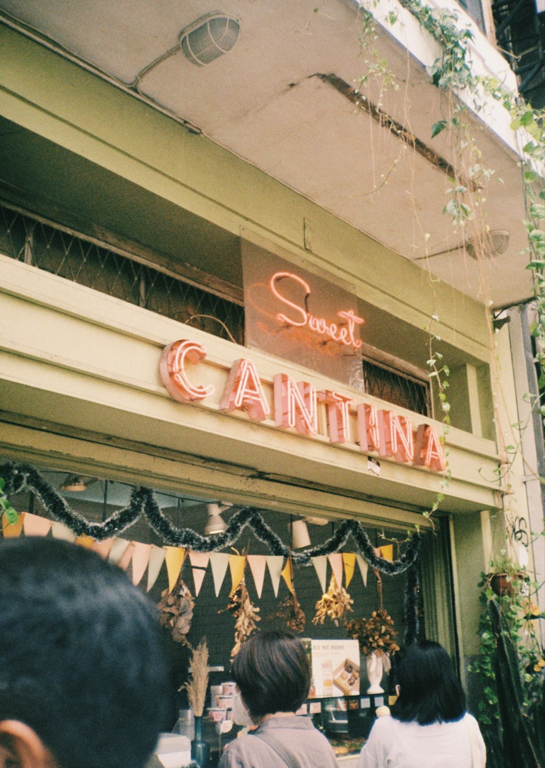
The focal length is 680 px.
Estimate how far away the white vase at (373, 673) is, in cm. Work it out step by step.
Opposite edges: (374, 652), (375, 693)
True size ≈ 37.2 cm
Apparent size = √((375 − 374)² + (693 − 652)²) = 41 px
Depth = focal length × true size / apparent size = 680 × 37.2 / 41 = 617.0 cm
